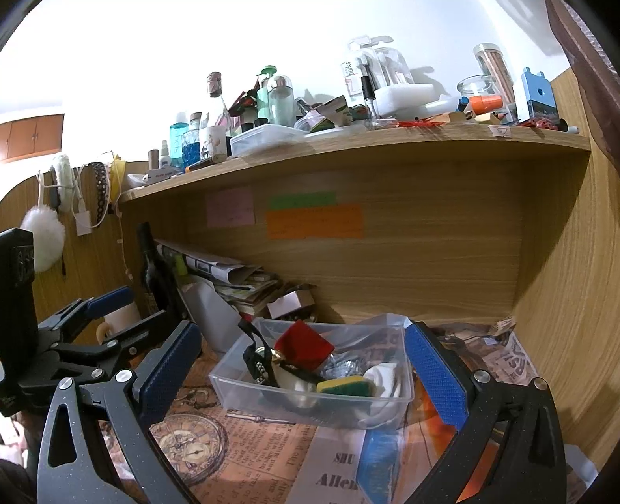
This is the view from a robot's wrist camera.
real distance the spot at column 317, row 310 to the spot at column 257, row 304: 134 mm.
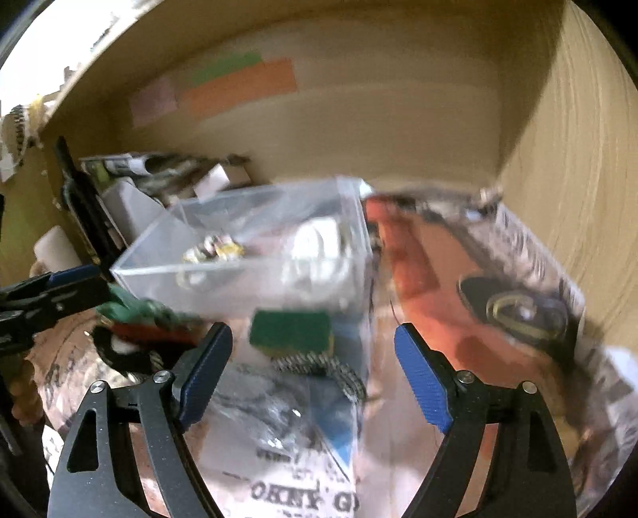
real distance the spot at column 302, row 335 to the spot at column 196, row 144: 419 mm.
